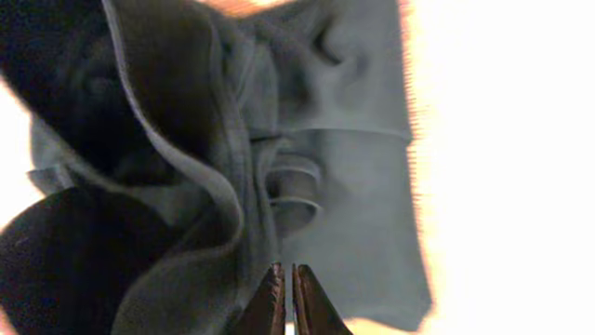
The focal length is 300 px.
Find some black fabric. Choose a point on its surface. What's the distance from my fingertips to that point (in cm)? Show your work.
Where the fingertips would meet: pixel (294, 277), depth ≈ 9.5 cm
Black fabric: pixel (221, 117), depth ≈ 14.3 cm
Ahead = object depth − fingertip depth = 14.3 − 9.5 = 4.8 cm
Right of the fingertips ≈ -3.4 cm
Down from the fingertips ≈ -5.8 cm
Total distance = √(ahead² + right² + down²) = √(4.8² + (-3.4)² + (-5.8)²) = 8.3 cm
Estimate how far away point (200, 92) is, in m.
0.142
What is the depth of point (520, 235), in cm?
16.4
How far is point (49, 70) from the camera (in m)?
0.157
